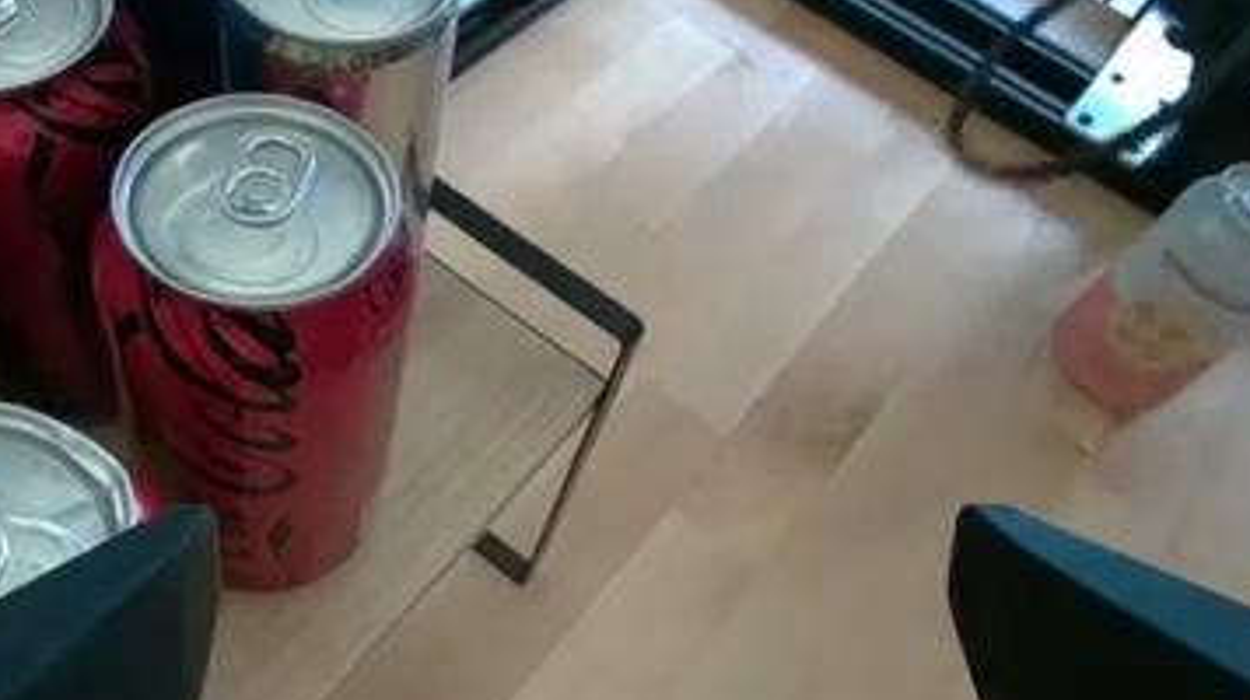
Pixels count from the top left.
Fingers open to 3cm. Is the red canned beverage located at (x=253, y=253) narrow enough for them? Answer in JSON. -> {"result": false}
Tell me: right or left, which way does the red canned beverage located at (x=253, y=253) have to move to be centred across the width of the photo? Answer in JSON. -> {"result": "right"}
